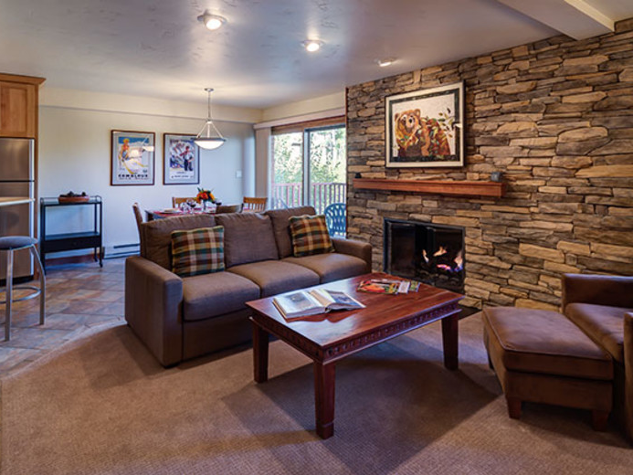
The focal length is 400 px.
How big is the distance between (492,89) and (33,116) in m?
5.11

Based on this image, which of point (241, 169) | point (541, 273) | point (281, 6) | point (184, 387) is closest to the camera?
point (184, 387)

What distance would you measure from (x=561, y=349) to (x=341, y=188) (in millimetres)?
4783

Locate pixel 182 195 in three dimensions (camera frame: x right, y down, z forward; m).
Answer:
(-2.34, -0.72, 6.97)

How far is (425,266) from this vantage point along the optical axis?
15.5ft

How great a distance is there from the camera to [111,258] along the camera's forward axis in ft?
20.3

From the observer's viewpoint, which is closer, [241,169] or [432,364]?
[432,364]

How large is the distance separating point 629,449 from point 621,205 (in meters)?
1.96

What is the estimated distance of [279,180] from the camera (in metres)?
7.33

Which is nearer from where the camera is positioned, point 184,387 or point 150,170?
point 184,387

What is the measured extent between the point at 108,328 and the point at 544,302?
3766mm

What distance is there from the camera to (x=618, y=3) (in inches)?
109

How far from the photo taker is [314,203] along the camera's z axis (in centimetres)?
681

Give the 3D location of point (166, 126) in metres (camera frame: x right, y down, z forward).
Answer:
(-2.50, -1.85, 6.66)

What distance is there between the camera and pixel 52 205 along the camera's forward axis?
5417 millimetres

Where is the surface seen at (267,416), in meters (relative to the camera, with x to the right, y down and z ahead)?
(-0.26, 0.94, 2.10)

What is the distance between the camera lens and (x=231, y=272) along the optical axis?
11.0 ft

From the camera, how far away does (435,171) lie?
4449mm

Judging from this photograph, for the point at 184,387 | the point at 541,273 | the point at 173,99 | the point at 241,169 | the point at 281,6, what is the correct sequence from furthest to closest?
the point at 241,169
the point at 173,99
the point at 541,273
the point at 281,6
the point at 184,387

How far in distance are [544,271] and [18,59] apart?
18.1ft

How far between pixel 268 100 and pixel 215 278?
4.24m

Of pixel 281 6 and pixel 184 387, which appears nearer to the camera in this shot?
pixel 184 387

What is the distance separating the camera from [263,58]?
405 centimetres
